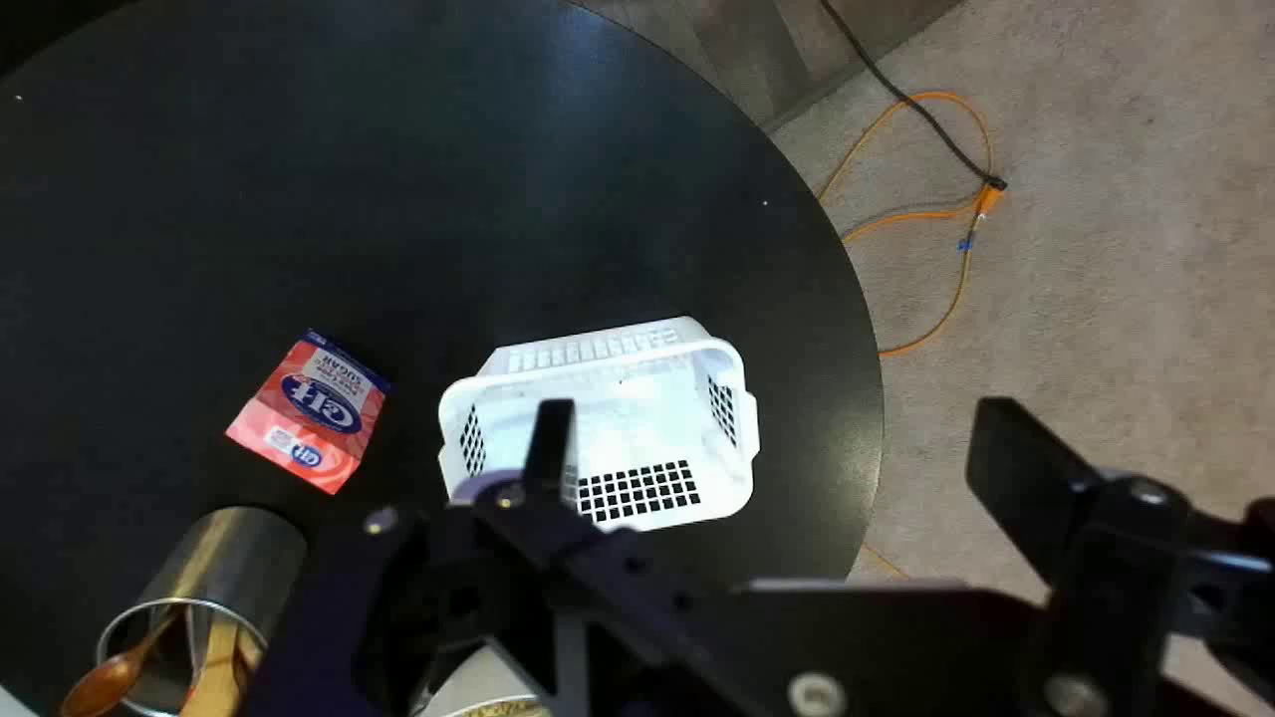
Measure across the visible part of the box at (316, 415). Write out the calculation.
Actual span ≈ 9.8 cm
Endpoints: (267, 380), (364, 449)
Apparent span = √((364 - 267)² + (449 - 380)²) = 119 px
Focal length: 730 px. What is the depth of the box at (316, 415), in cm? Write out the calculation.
Depth = focal length · actual span / apparent span = 730 · 9.8 / 119 = 60.1 cm
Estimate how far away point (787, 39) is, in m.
1.38
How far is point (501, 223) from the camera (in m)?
0.71
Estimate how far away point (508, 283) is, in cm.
73.1
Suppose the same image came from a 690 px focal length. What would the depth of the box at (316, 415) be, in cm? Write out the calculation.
Depth = focal length · actual span / apparent span = 690 · 9.8 / 119 = 56.8 cm
